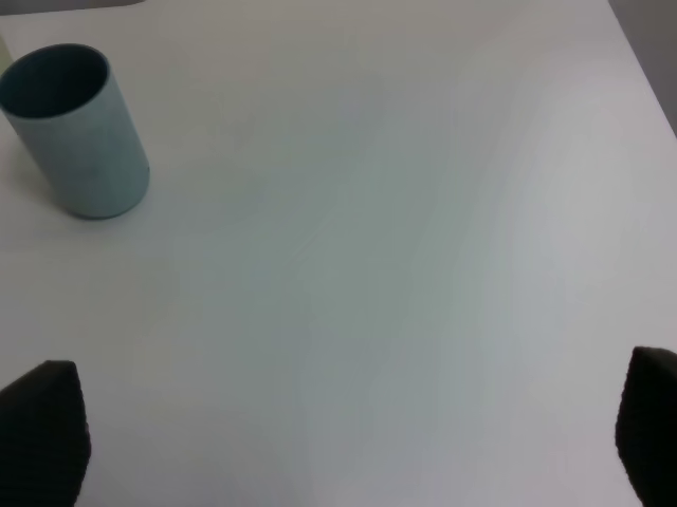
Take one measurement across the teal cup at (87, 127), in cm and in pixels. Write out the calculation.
True size: about 6.4 cm
Edges: (28, 153), (128, 111)
Size in the image = sqrt((128 - 28)^2 + (153 - 111)^2) = 108 px
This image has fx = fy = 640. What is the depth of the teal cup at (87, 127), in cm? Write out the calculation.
Depth = focal length * true size / size in the image = 640 * 6.4 / 108 = 37.9 cm
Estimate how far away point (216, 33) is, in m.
0.56
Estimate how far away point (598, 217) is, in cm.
42.6
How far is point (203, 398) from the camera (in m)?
0.36
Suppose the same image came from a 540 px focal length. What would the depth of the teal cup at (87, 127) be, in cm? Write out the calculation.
Depth = focal length * true size / size in the image = 540 * 6.4 / 108 = 32.0 cm
